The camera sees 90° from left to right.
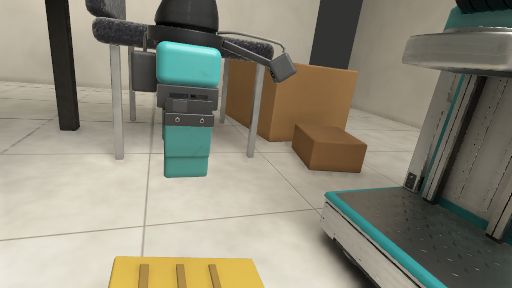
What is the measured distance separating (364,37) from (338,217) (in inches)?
122.25

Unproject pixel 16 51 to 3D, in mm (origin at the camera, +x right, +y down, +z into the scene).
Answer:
(-1984, -766, 2134)

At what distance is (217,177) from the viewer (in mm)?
958

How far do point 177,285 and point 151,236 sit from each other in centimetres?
30.2

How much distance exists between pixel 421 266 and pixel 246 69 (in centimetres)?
144.3

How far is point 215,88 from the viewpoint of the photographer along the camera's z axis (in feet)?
0.76

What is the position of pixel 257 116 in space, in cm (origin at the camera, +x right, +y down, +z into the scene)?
(0.7, -12.1, 113.1)

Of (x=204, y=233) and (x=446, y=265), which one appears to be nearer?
(x=446, y=265)

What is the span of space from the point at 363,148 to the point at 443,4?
6.662ft

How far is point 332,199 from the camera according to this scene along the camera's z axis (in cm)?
62.2

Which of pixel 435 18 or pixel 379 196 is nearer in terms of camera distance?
pixel 379 196

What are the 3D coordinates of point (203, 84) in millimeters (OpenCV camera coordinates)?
(-46, -52, 225)

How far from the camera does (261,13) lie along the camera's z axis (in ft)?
8.81

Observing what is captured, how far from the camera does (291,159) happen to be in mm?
1236

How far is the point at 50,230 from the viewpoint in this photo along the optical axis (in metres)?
0.60

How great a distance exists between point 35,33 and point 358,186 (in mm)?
2723

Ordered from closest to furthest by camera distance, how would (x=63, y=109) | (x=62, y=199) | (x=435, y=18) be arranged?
1. (x=62, y=199)
2. (x=63, y=109)
3. (x=435, y=18)

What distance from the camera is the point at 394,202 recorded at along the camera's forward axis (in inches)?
24.95

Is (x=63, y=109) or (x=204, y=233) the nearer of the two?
(x=204, y=233)

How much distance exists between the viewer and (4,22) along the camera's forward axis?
6.731 ft

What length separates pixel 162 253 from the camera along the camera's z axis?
1.873ft

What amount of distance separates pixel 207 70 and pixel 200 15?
0.05 m

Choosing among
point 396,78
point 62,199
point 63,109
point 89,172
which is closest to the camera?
point 62,199
